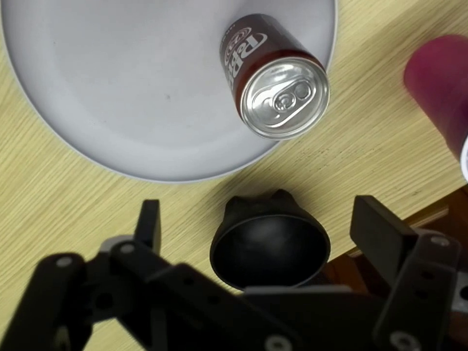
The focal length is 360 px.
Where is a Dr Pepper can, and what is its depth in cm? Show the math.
Position in the image: (276, 76)
Edge pixels: (237, 110), (302, 45)
Apparent size = √((302 − 237)² + (110 − 45)²) = 92 px
True size ≈ 5.2 cm
Depth = focal length × true size ÷ apparent size = 360 × 5.2 ÷ 92 = 20.3 cm
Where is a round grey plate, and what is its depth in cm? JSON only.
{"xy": [115, 64], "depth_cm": 30.8}
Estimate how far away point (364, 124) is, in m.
0.345
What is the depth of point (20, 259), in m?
0.464
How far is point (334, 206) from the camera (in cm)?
40.7
